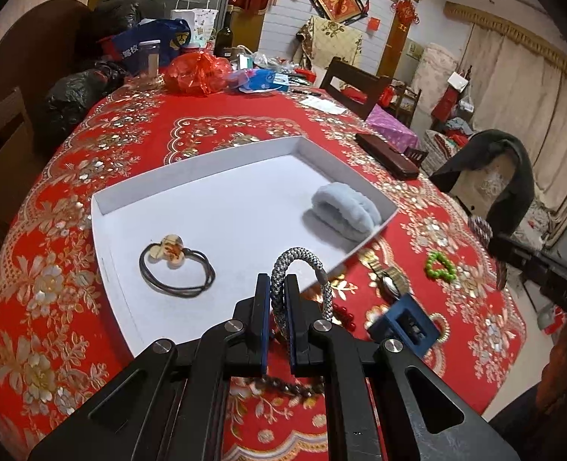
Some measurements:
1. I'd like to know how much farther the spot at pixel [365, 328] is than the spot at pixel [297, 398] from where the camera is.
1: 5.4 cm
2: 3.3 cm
1: 5.4 cm
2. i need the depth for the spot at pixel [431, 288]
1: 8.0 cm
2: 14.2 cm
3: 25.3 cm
3: 25.3 cm
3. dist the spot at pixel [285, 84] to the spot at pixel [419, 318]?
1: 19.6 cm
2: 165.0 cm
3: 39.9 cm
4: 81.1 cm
4: 81.1 cm
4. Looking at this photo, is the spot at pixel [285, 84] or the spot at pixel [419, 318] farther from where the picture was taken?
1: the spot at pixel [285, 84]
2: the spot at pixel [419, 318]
1: the spot at pixel [285, 84]
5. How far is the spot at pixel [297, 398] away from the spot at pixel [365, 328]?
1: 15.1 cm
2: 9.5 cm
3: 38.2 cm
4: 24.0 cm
2: 9.5 cm
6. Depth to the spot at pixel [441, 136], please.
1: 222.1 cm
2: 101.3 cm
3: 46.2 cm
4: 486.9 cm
1: 222.1 cm
